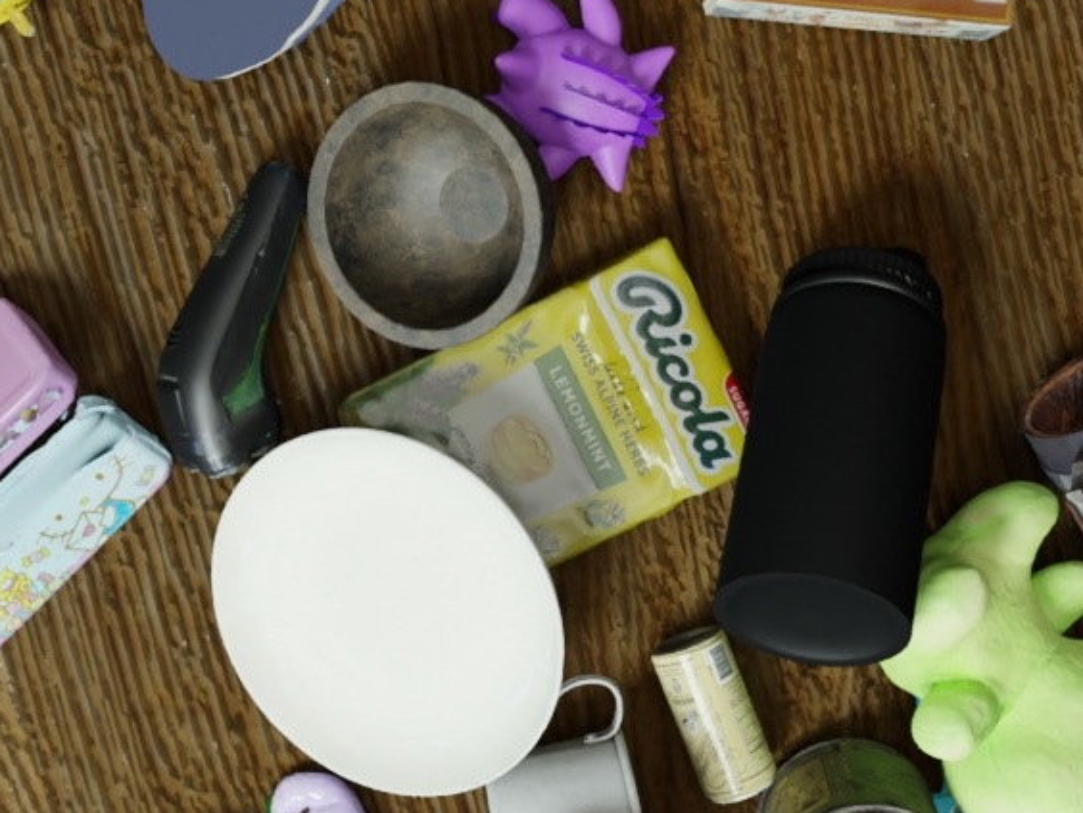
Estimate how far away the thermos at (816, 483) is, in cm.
80.7
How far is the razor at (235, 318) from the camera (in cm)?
83.4
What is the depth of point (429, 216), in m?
0.79
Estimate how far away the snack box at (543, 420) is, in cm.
84.6
